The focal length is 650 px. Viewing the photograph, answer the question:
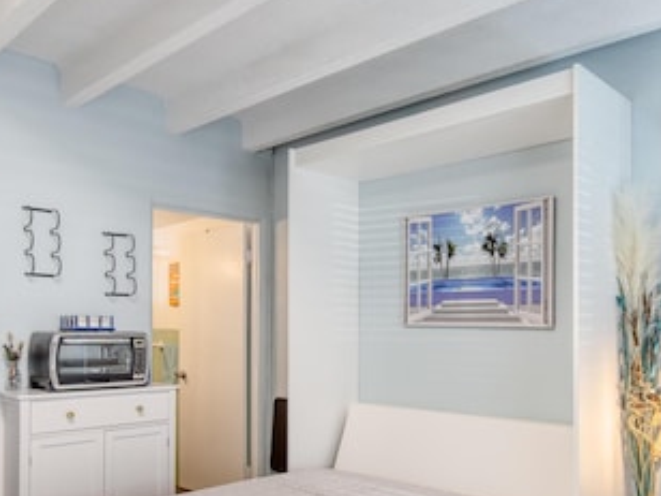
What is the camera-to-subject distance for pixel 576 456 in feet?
7.27

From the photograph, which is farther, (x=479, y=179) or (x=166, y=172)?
(x=166, y=172)

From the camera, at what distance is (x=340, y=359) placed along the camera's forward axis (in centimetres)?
372

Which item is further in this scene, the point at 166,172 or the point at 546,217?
the point at 166,172

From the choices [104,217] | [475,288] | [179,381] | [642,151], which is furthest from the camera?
[179,381]

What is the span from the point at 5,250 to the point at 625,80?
10.2 ft

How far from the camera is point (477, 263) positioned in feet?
10.8

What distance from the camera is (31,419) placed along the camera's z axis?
317cm

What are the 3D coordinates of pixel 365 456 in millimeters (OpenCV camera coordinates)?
(198, 1135, 3390)

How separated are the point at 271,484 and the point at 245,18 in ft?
7.03

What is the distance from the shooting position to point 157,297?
5.69m

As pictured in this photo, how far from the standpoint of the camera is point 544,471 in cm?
263

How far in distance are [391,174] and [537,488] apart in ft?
6.18

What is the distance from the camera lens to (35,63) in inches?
146

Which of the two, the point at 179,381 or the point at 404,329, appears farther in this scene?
the point at 179,381

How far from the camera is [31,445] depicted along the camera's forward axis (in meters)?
3.16

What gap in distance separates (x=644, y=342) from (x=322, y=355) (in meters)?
1.75

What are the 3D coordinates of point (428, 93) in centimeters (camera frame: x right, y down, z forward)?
(52, -78, 340)

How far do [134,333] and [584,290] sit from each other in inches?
94.9

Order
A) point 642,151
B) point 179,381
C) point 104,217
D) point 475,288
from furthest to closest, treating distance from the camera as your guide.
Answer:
point 179,381
point 104,217
point 475,288
point 642,151

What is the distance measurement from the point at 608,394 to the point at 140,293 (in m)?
2.73

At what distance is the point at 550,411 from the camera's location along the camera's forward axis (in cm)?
290

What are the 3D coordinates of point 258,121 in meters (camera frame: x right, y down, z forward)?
(-0.45, -0.81, 4.44)
